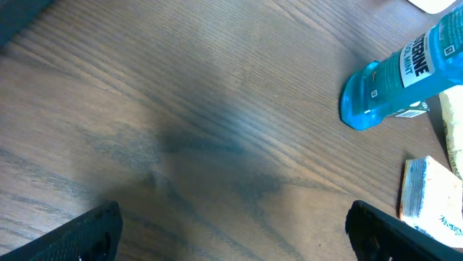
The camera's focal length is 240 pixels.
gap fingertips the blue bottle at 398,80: 18.8 centimeters.
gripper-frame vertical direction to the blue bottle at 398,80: Up.
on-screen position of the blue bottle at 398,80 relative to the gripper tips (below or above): Above.
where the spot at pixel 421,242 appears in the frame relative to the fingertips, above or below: Below.
